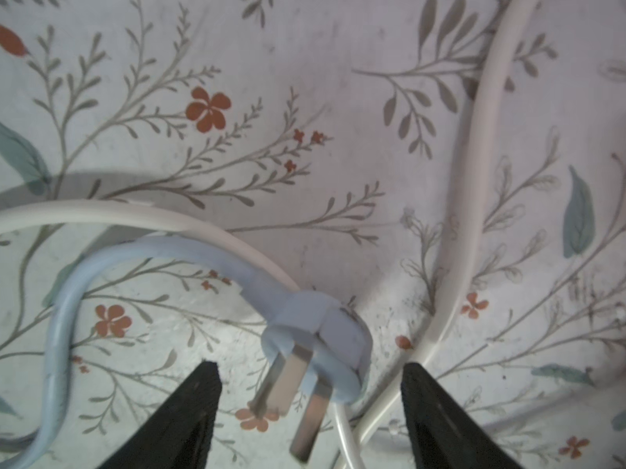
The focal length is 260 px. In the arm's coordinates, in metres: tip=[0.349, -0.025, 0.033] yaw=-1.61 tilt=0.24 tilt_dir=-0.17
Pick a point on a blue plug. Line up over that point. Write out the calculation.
Blue plug: at (319, 344)
Going straight down, the gripper lands at: (311, 379)
Gap right in the picture ≈ 0.002 m
Gap up in the picture ≈ 0.024 m
Picture right, in the arm's axes = (cos(yaw), sin(yaw)) = (cos(-1.61), sin(-1.61)) = (-0.039, -0.999)
Picture up, in the arm's axes = (-sin(yaw), cos(yaw)) = (0.999, -0.039)
Move = gap right × picture right + gap up × picture up = 0.002 × (-0.039, -0.999) + 0.024 × (0.999, -0.039) = (0.024, -0.003) m
Goal = tip + move = (0.349, -0.025) + (0.024, -0.003) = (0.373, -0.028) m
Length of the move = √(0.024² + (-0.003)²) = 0.024 m
Already lined up (within 0.02 m)? 0.024 ≥ 0.02, so no
